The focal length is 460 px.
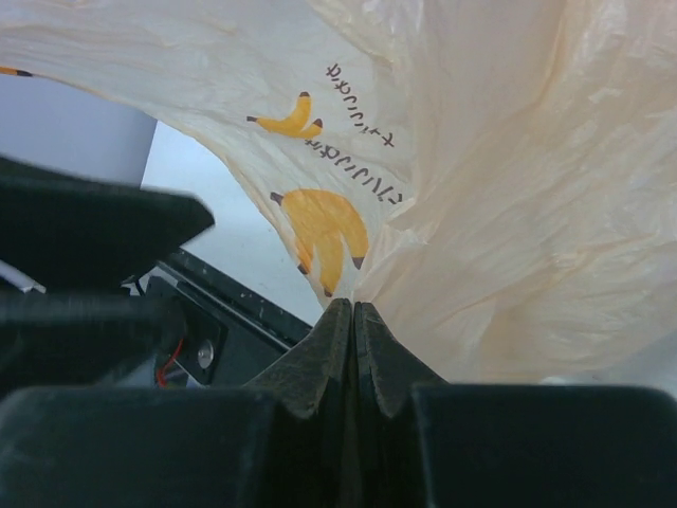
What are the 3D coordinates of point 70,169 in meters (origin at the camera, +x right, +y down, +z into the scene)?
(-0.399, -0.126, 0.699)

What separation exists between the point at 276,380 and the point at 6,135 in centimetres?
73.5

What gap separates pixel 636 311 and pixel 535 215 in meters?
0.071

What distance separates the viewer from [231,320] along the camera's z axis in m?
0.495

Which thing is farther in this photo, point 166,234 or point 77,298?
point 166,234

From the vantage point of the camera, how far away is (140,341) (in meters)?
0.123

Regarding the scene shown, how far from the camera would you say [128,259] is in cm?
17.3

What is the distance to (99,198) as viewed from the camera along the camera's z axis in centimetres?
15.8

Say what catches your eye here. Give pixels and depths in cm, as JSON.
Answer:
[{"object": "bag", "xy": [550, 191], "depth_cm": 23.1}]

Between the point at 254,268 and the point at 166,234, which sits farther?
the point at 254,268

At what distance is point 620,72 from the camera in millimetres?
218

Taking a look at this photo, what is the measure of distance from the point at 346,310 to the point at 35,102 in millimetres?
707

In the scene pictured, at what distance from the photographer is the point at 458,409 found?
0.031 meters

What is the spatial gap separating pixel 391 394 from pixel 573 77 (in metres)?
0.217

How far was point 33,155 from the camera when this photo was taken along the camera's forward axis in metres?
0.666

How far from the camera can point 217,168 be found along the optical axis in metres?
0.565

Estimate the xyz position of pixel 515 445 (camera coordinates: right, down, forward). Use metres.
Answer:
(0.012, 0.013, 0.029)

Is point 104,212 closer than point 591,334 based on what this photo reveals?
Yes
